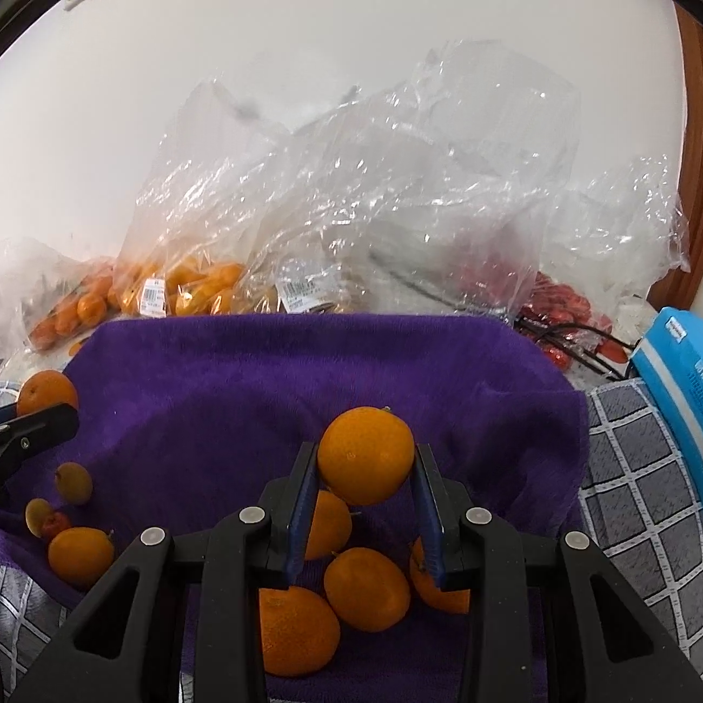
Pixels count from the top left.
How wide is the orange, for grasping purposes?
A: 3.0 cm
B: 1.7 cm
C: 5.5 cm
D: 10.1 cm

A: 3.0 cm

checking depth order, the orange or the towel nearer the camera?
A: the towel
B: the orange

B: the orange

